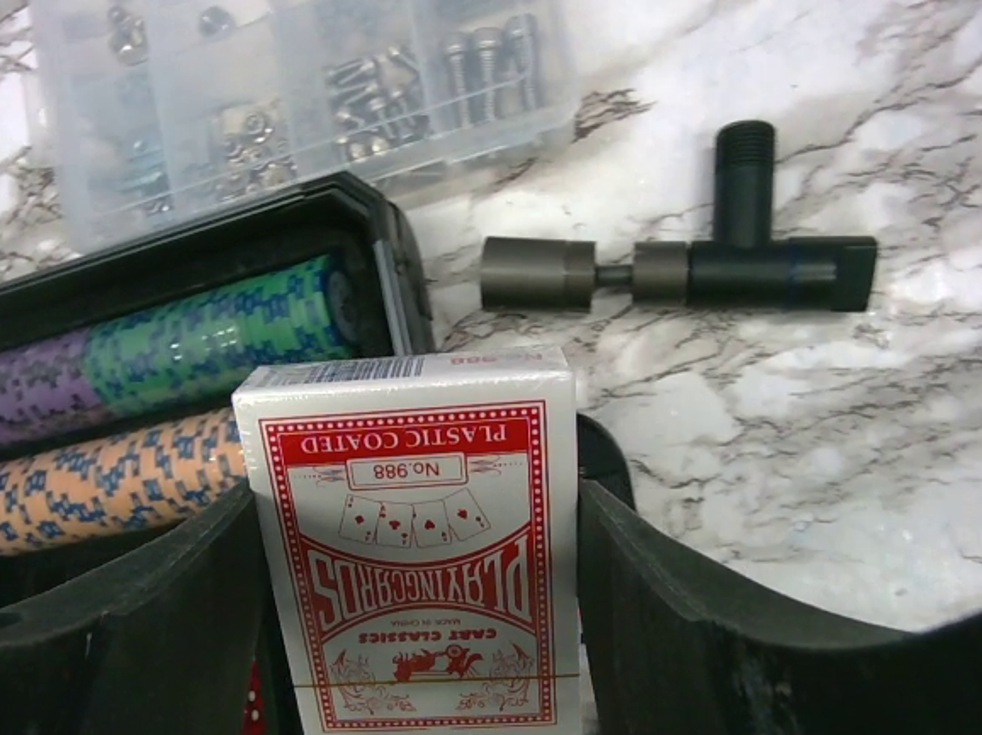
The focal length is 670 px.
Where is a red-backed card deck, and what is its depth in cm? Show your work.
Pixel: (415, 476)
Edges: (268, 556), (575, 541)
Apparent span = sqrt((575 - 268)^2 + (556 - 541)^2) = 307 px
True span: about 6.2 cm
Distance from the camera = focal length * true span / apparent span = 670 * 6.2 / 307 = 13.5 cm
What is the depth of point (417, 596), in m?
0.14
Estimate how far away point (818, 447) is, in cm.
23.3
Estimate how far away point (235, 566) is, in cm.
11.5
